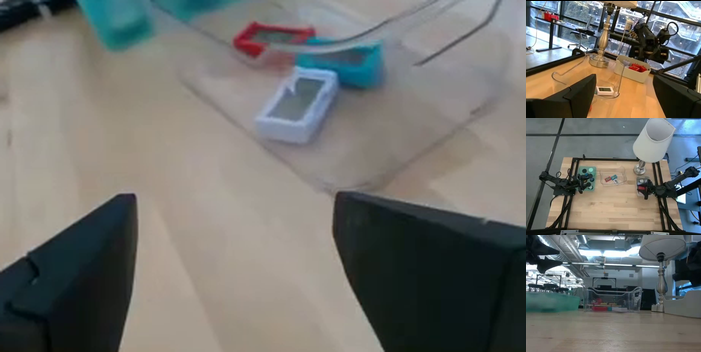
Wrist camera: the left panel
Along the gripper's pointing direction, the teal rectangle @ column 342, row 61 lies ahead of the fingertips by 26.2 cm.
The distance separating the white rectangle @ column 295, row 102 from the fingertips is 24.1 cm.
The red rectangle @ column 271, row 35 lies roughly 33.5 cm from the fingertips.
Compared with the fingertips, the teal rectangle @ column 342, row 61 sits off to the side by 9.6 cm to the right.
